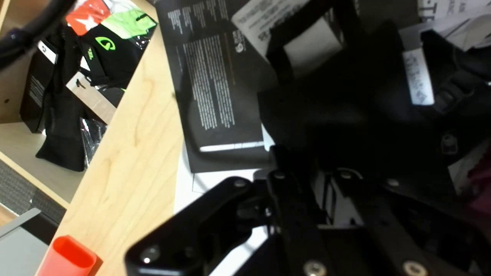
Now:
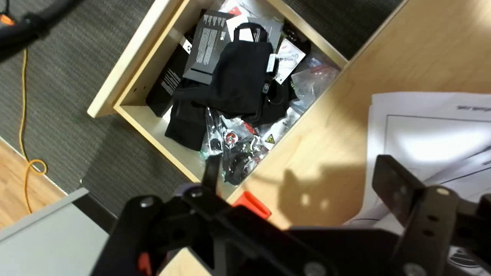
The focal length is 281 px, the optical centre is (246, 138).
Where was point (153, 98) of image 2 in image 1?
[28, 111]
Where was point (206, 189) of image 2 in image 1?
on the gripper
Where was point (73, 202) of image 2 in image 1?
[23, 224]
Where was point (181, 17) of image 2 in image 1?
[15, 11]
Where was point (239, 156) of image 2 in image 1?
hidden
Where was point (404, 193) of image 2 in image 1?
on the gripper
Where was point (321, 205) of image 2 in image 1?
hidden
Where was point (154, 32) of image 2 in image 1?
out of view
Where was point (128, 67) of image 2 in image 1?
out of view
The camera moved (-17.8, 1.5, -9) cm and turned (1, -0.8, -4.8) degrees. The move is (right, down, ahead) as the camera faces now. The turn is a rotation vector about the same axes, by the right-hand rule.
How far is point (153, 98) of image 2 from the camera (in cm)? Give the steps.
Same point in image 1: (28, 111)
Lens distortion: small
With the camera's turn undone = (28, 111) rotated by (-1, 0.8, 4.8) degrees = (37, 98)
Parallax in x = 37 - 153 = -116 px
Pixels from centre = 37 - 246 = -209 px
Depth = (focal length * move right - pixels from centre * move ahead) / parallax = (281 * (-17.8) - (-209) * (-9)) / (-116) = (-5001.8 - 1881) / (-116) = -6882.8 / (-116) = 59.3 cm
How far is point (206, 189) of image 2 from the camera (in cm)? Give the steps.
Same point in image 1: it moves with the camera, so can't triangulate
Depth: about 11.8 cm
